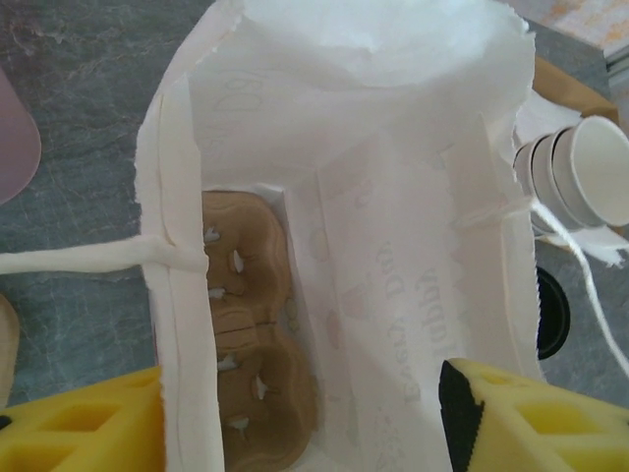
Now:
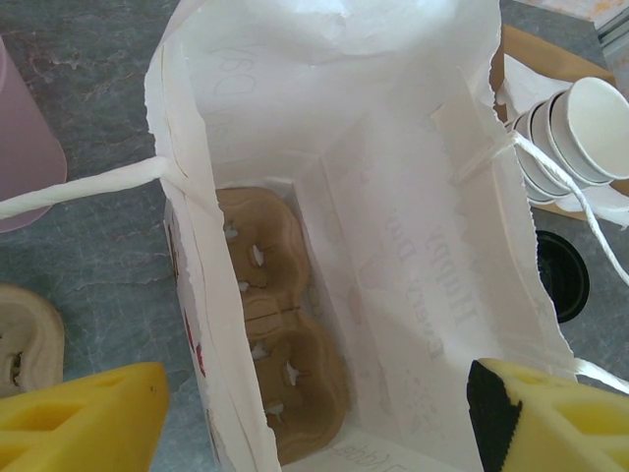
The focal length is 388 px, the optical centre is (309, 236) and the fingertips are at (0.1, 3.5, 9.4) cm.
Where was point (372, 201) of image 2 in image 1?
[362, 228]
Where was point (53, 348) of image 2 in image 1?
[4, 350]
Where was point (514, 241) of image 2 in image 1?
[514, 310]
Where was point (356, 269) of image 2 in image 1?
[339, 294]
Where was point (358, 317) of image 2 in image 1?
[335, 341]
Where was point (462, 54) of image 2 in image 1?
[485, 98]
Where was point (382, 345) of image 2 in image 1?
[356, 376]
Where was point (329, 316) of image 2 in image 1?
[306, 332]
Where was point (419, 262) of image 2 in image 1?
[406, 301]
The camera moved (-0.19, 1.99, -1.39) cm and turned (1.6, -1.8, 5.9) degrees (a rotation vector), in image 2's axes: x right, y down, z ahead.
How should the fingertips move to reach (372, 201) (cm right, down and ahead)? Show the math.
Match in image 1: (362, 228)
Lens distortion: small
With the camera's turn undone = (362, 228) rotated by (-1.6, 1.8, -5.9) degrees = (374, 233)
Disparity in y = 233 − 201 = 32 px
Pixels from centre = 233 − 236 = -3 px
Depth = (focal length × move down − pixels from centre × move ahead) / disparity = (388 × 1.99 − (-3) × (-1.39)) / 32 = (772.12 − 4.17) / 32 = 767.95 / 32 = 24.0 cm
Right of the camera = (x − centre x) × depth / focal length = (372 − 309) × 24.0 / 388 = 3.9 cm
Down from the camera = (y − centre y) × depth / focal length = (201 − 236) × 24.0 / 388 = -2.2 cm
From the fingertips = (right, down, depth) − fingertips = (3.9, -2.2, 24.0) − (0.1, 3.5, 9.4) = (3.8, -5.7, 14.6) cm
Between the fingers? no
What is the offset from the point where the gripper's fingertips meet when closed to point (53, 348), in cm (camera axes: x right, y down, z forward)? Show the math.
Match in image 1: (4, 350)
Lens distortion: small
With the camera's turn undone = (4, 350) rotated by (-1.6, 1.8, -5.9) degrees = (34, 389)
Disparity in y = 389 − 348 = 41 px
Pixels from centre = 389 − 236 = 153 px
Depth = (focal length × move down − pixels from centre × move ahead) / disparity = (388 × 1.99 − 153 × (-1.39)) / 41 = (772.12 − (-212.67)) / 41 = 984.79 / 41 = 24.0 cm
Right of the camera ≈ -16.1 cm
Down from the camera ≈ 7.0 cm
From the fingertips = (right, down, depth) − fingertips = (-16.1, 7.0, 24.0) − (0.1, 3.5, 9.4) = (-16.2, 3.5, 14.6) cm
Between the fingers? no
